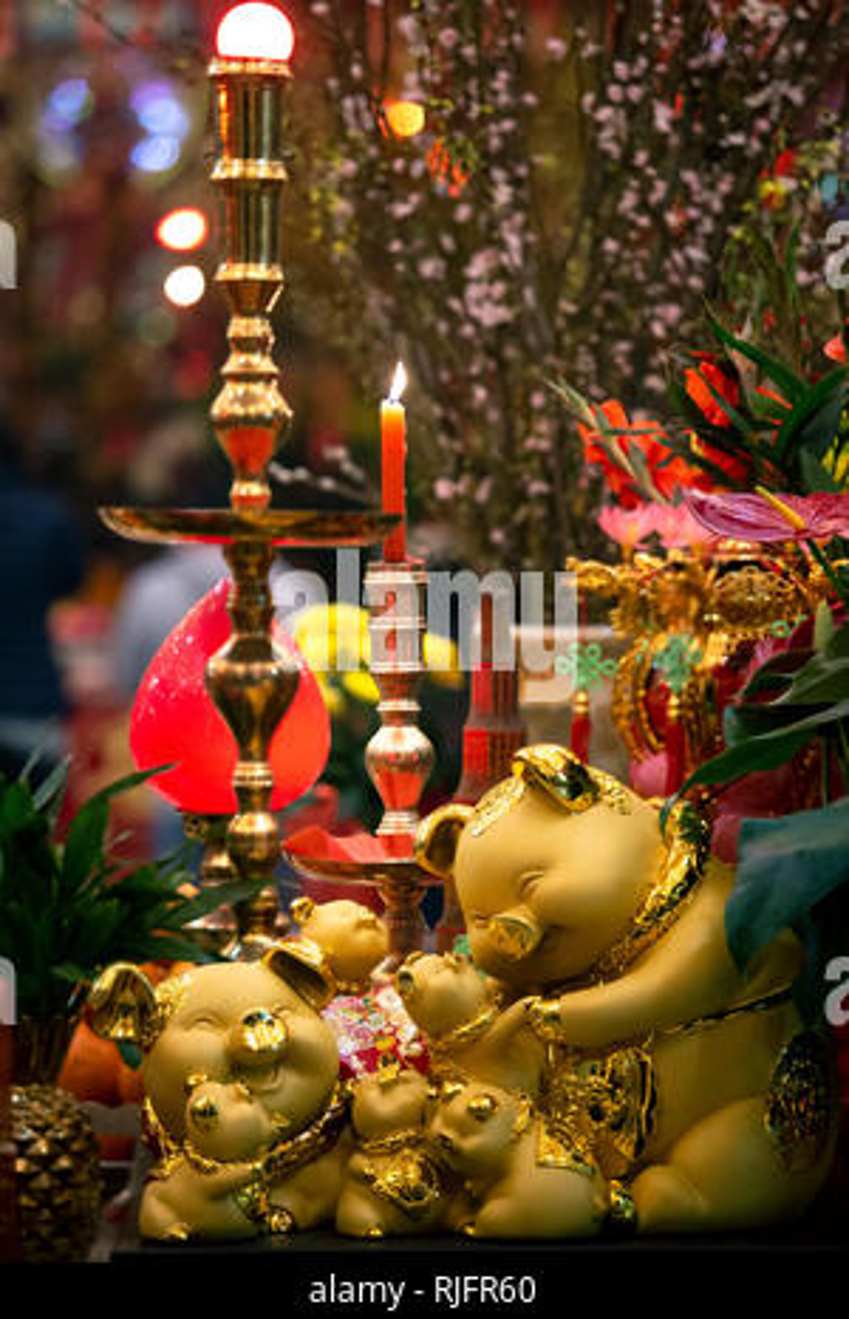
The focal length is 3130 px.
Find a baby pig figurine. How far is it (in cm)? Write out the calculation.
Pixel: (391, 1159)
Edges: (389, 1235), (391, 1062)
Size in the image = √((391 - 389)² + (1235 - 1062)²) = 173 px
Actual size ≈ 8.7 cm
Depth = focal length · actual size / size in the image = 3130 · 8.7 / 173 = 157.4 cm
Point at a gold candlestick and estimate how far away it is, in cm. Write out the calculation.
Pixel: (391, 759)
Edges: (386, 975), (403, 561)
Size in the image = √((403 - 386)² + (975 - 561)²) = 414 px
Actual size ≈ 24.0 cm
Depth = focal length · actual size / size in the image = 3130 · 24.0 / 414 = 181.4 cm
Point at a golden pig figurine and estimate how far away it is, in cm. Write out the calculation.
Pixel: (629, 1009)
Edges: (505, 782), (748, 1224)
Size in the image = √((748 - 505)² + (1224 - 782)²) = 504 px
Actual size ≈ 25.5 cm
Depth = focal length · actual size / size in the image = 3130 · 25.5 / 504 = 158.4 cm
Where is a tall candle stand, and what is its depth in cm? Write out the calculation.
Pixel: (247, 448)
Edges: (247, 7), (247, 958)
Size in the image = 958 - 7 = 951 px
Actual size ≈ 52.8 cm
Depth = focal length · actual size / size in the image = 3130 · 52.8 / 951 = 173.8 cm
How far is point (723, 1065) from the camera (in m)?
1.58
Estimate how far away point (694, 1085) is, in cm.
158.4
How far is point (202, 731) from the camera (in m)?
1.90
